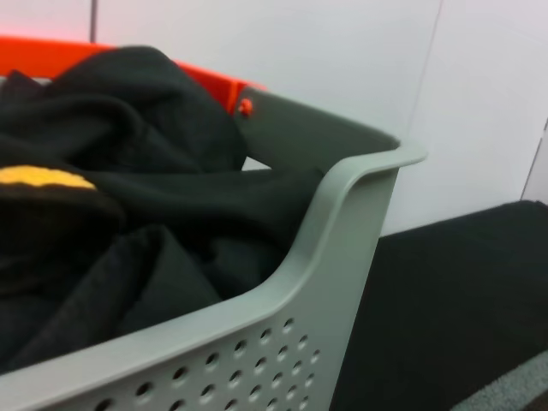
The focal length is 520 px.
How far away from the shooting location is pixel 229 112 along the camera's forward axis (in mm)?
295

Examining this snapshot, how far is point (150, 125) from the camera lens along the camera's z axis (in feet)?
0.81

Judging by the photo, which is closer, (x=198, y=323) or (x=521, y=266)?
(x=198, y=323)

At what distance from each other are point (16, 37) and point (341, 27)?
0.874 feet

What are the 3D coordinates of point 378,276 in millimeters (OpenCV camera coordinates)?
(109, 69, 519)

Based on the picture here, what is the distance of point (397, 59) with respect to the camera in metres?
0.53

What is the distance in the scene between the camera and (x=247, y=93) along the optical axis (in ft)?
0.95

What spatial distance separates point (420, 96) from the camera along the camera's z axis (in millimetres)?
579

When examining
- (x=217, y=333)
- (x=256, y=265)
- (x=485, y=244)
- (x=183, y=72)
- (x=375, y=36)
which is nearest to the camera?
(x=217, y=333)

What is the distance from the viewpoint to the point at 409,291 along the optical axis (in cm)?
50.2

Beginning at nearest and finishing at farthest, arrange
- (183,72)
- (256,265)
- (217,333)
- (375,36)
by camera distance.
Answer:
1. (217,333)
2. (256,265)
3. (183,72)
4. (375,36)

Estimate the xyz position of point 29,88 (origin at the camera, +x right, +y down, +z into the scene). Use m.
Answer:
(-0.121, -0.061, 0.268)

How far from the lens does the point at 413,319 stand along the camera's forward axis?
452 millimetres

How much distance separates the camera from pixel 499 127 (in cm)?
73.1

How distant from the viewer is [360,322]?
17.10 inches

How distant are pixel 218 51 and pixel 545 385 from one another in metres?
0.35

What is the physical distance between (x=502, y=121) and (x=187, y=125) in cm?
60.2

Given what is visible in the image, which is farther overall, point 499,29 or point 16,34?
point 499,29

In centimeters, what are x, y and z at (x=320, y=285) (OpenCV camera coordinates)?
(1.8, 2.6, 17.6)

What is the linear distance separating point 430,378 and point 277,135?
0.23 metres

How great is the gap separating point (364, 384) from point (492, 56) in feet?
1.54

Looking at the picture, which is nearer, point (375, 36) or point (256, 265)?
point (256, 265)

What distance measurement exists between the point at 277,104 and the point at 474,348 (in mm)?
281
